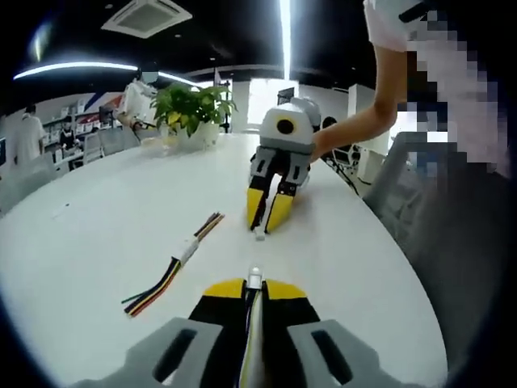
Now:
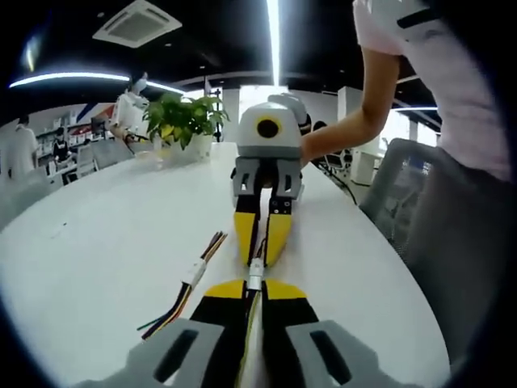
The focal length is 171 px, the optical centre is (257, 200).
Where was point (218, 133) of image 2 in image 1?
[226, 124]
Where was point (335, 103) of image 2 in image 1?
[346, 100]
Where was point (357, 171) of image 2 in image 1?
[364, 170]
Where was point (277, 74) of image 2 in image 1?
[288, 69]
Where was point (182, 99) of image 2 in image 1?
[190, 89]
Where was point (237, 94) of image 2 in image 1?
[247, 86]
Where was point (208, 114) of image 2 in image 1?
[216, 103]
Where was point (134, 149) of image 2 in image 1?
[141, 136]
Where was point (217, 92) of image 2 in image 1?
[227, 84]
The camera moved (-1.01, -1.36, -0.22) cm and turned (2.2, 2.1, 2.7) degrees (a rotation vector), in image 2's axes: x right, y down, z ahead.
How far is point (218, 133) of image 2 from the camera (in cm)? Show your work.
Same point in image 1: (226, 124)
Lens distortion: too large to triangulate
Depth by eye ~ 201.3 cm
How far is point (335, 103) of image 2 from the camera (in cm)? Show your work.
Same point in image 1: (346, 100)
Lens distortion: too large to triangulate
Depth by eye ~ 445.6 cm
